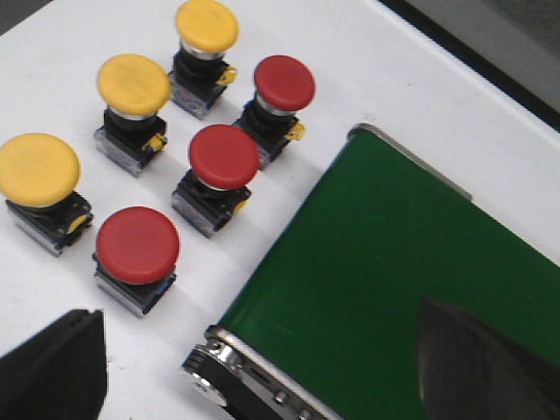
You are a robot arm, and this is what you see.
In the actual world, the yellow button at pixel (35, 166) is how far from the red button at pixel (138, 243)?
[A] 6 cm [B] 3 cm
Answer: A
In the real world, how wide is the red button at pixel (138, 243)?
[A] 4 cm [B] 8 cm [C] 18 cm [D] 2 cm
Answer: A
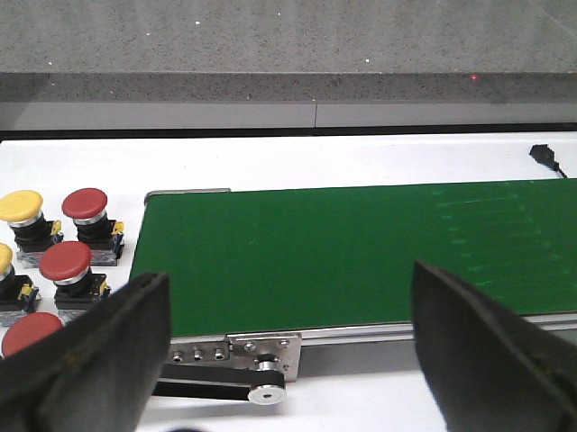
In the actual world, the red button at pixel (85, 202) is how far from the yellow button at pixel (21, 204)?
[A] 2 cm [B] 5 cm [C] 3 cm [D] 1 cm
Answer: B
